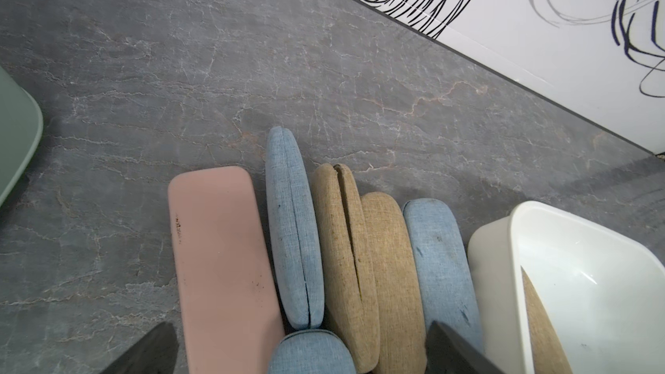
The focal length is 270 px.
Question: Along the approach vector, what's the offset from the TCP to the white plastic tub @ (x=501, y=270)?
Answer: Ignoring sideways offset, the white plastic tub @ (x=501, y=270) is ahead of the fingertips along the approach axis by 13.2 cm.

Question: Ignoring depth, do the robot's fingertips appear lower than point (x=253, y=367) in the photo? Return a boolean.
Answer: False.

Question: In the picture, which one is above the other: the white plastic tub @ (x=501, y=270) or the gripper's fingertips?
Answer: The white plastic tub @ (x=501, y=270) appears above the gripper's fingertips in the picture.

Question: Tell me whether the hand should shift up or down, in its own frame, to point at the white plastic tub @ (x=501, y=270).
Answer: In the gripper's own frame, the vertical direction toward the white plastic tub @ (x=501, y=270) is down.

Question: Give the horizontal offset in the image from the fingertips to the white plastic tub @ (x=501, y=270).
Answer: The left/right displacement of the white plastic tub @ (x=501, y=270) relative to the tool tip is 19.5 cm right.

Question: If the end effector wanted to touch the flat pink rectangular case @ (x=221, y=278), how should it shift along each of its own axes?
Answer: Using the gripper's own axes, the move from the fingertips to the flat pink rectangular case @ (x=221, y=278) is 6.1 cm left, 6.4 cm down and 8.6 cm forward.

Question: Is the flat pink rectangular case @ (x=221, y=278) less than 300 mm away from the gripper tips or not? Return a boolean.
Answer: true

